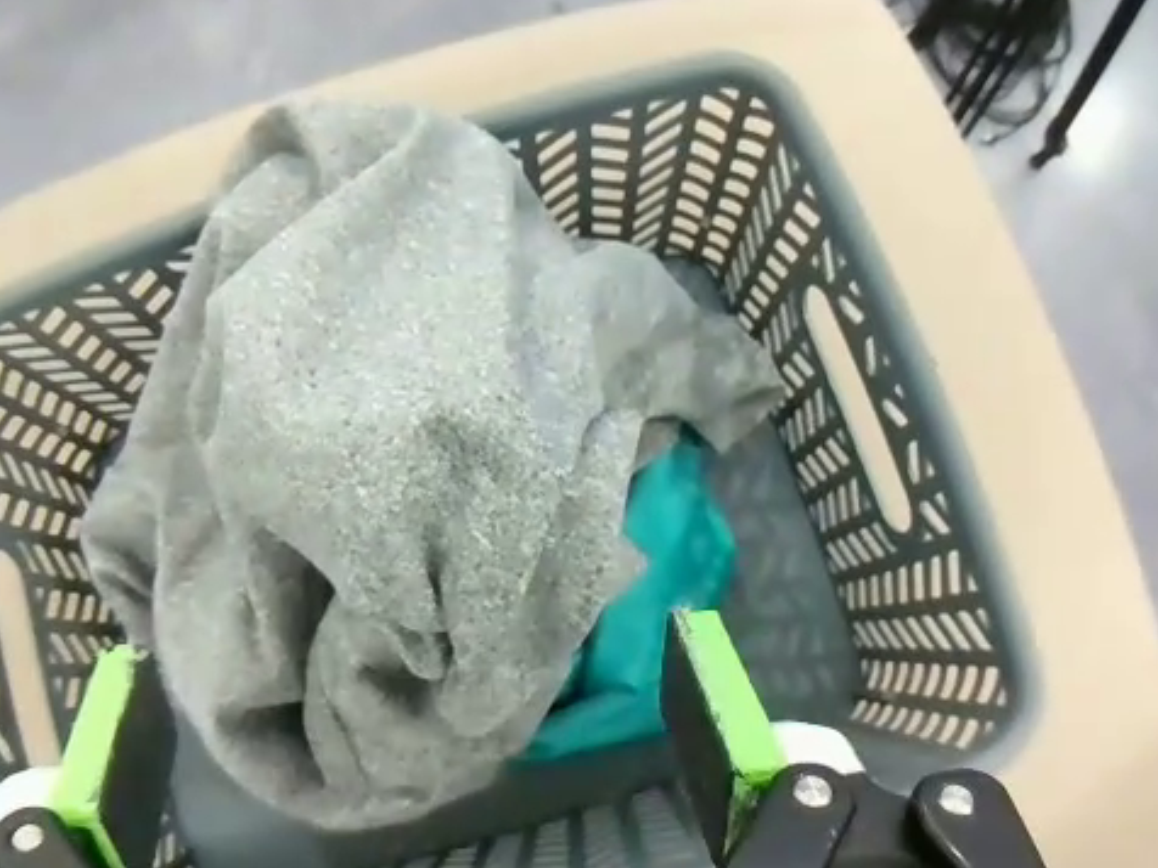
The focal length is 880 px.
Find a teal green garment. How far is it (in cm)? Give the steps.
Location: (606, 703)
Edge pixels: (593, 749), (705, 472)
Apparent size = sqrt((705 - 593)**2 + (749 - 472)**2) = 299 px
True size ~ 11.8 cm
Depth = focal length * true size / apparent size = 880 * 11.8 / 299 = 34.7 cm
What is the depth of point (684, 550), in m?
0.331
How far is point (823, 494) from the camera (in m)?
0.344
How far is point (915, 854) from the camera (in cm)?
8.6
